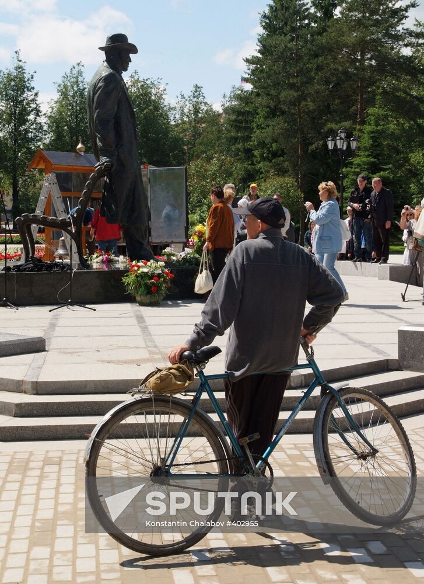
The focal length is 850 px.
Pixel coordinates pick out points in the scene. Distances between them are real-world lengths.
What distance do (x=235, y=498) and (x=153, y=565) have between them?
53cm

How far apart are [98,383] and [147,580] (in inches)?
126

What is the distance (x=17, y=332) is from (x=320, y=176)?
45.7 metres

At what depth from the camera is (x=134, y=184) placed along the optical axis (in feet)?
46.8

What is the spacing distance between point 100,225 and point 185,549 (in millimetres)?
13015

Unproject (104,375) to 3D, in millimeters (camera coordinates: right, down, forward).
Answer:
(-894, 694, 7012)

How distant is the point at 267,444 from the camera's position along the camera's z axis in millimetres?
4422

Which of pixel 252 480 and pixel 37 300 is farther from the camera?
pixel 37 300

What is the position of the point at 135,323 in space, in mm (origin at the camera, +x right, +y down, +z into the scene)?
(-996, 407, 11031)

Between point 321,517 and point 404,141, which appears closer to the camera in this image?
point 321,517

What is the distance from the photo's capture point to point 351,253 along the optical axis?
70.1ft

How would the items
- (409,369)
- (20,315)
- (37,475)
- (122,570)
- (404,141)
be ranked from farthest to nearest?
1. (404,141)
2. (20,315)
3. (409,369)
4. (37,475)
5. (122,570)

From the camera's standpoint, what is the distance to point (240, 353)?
427cm

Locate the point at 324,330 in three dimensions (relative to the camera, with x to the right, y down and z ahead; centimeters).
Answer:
(136, 47, 1025)

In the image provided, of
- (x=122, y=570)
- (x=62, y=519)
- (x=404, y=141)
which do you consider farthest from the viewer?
(x=404, y=141)

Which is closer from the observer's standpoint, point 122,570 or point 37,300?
point 122,570

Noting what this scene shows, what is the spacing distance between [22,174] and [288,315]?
6467 centimetres

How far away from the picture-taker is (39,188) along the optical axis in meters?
70.3

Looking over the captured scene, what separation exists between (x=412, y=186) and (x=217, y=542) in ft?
153

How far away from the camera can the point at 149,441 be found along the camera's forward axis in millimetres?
4047

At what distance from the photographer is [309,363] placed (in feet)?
14.8

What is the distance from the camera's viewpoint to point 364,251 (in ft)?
66.9

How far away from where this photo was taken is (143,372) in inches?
284
